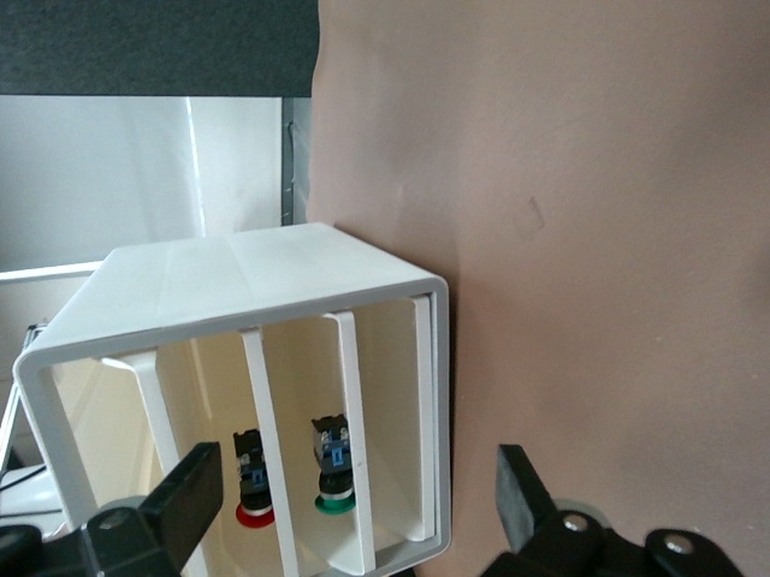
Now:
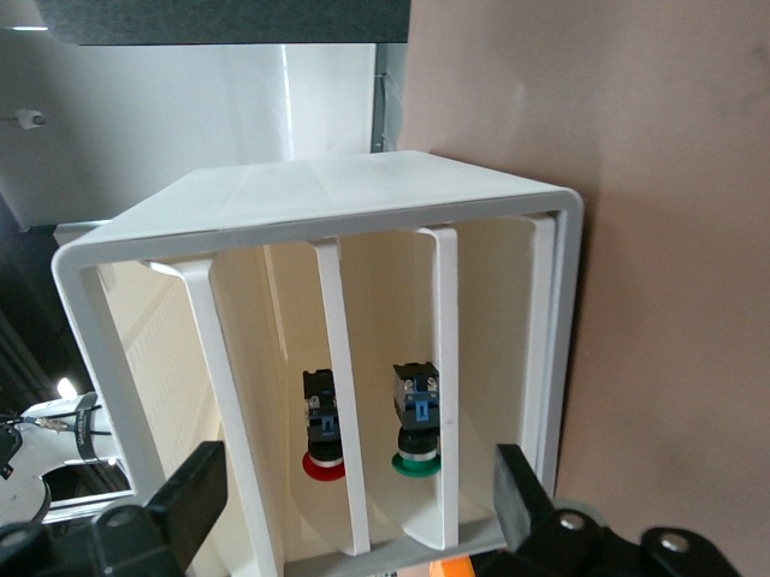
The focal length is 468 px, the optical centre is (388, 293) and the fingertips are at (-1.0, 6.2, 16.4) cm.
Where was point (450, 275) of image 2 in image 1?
[351, 348]
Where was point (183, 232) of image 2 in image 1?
[131, 332]
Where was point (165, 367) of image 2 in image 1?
[103, 439]
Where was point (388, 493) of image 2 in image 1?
[312, 532]
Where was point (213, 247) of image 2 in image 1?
[157, 341]
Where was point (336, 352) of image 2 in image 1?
[262, 415]
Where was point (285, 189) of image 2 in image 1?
[210, 276]
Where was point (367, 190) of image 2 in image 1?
[283, 278]
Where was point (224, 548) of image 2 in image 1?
out of view
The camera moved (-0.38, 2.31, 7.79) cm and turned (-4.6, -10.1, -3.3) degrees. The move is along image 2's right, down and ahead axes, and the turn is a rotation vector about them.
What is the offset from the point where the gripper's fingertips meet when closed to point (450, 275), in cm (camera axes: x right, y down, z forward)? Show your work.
Match in image 1: (351, 348)
Lens distortion: small
Corrected for the turn = (351, 348) rotated by (4.6, 10.1, 3.3) degrees = (432, 310)
Shift in y = 310 - 275 = 35 px
Pixels from centre = 310 - 293 = 17 px
Depth = (focal length * move down - pixels from centre * move ahead) / shift = (468 * 2.31 - 17 * 7.79) / 35 = (1081.08 - 132.43) / 35 = 948.65 / 35 = 27.1 cm
Right of the camera = (x - centre x) * depth / focal length = (450 - 388) * 27.1 / 468 = 3.6 cm
Down from the camera = (y - centre y) * depth / focal length = (275 - 293) * 27.1 / 468 = -1.0 cm
From the fingertips = (right, down, depth) - fingertips = (3.6, -1.0, 27.1) - (-1.0, 6.2, 16.4) = (4.6, -7.2, 10.7) cm
Between the fingers? no
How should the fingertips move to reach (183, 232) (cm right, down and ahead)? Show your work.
Match in image 1: (131, 332)
Lens distortion: small
Corrected for the turn = (131, 332) rotated by (4.6, 10.1, 3.3) degrees = (230, 281)
Shift in y = 281 - 232 = 49 px
Pixels from centre = 281 - 293 = -12 px
Depth = (focal length * move down - pixels from centre * move ahead) / shift = (468 * 2.31 - (-12) * 7.79) / 49 = (1081.08 - (-93.48)) / 49 = 1174.56 / 49 = 24.0 cm
Right of the camera = (x - centre x) * depth / focal length = (183 - 388) * 24.0 / 468 = -10.5 cm
Down from the camera = (y - centre y) * depth / focal length = (232 - 293) * 24.0 / 468 = -3.1 cm
From the fingertips = (right, down, depth) - fingertips = (-10.5, -3.1, 24.0) - (-1.0, 6.2, 16.4) = (-9.5, -9.3, 7.6) cm
Between the fingers? no
